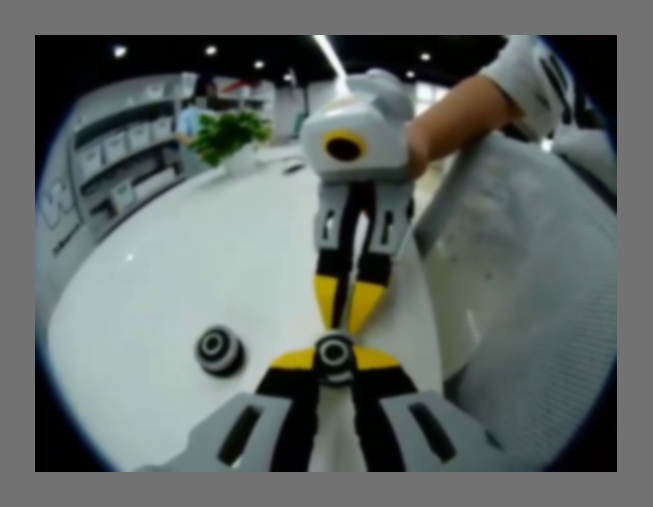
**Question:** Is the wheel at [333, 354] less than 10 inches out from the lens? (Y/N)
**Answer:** Y

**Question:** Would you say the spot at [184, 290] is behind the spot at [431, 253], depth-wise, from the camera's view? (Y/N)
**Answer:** N

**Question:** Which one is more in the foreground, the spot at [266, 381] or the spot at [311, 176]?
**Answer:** The spot at [266, 381]

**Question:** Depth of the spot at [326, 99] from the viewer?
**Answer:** 140.1 inches

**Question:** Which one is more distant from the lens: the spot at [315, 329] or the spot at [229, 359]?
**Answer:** The spot at [315, 329]

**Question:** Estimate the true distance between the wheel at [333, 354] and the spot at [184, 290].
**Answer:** 8.0 inches

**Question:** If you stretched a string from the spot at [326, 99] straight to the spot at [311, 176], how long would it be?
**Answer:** 184.9 inches

